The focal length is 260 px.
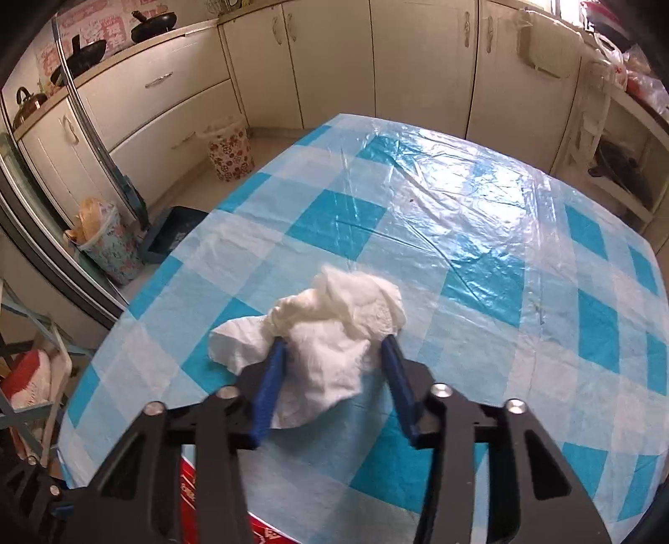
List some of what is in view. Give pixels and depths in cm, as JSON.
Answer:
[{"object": "floral bin", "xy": [231, 153], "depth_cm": 90.9}, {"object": "crumpled white tissue", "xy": [330, 335], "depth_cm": 11.0}, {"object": "dark tray", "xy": [176, 228], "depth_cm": 85.9}, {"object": "tablecloth", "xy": [502, 251], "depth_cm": 15.4}]

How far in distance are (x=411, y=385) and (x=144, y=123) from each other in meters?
1.212

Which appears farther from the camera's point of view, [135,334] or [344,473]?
[135,334]

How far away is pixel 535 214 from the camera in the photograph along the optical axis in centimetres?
17.3

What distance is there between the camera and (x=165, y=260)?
0.174 meters

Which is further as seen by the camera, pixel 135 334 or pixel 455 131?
pixel 455 131

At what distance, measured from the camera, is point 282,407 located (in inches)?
4.12

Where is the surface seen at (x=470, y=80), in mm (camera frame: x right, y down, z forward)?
(456, -678, 578)

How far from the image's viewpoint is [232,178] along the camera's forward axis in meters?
1.006

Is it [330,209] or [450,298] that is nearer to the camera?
[450,298]

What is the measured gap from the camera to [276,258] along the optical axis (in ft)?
0.542

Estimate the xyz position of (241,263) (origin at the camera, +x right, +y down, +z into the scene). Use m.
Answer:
(-0.063, -0.012, 0.165)

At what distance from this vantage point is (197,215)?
0.888m

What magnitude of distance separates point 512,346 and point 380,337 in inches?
3.17

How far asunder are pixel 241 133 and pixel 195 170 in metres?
0.352

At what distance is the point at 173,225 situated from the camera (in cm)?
85.6

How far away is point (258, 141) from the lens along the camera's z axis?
1.205 m

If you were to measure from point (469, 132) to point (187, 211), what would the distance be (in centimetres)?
112.9
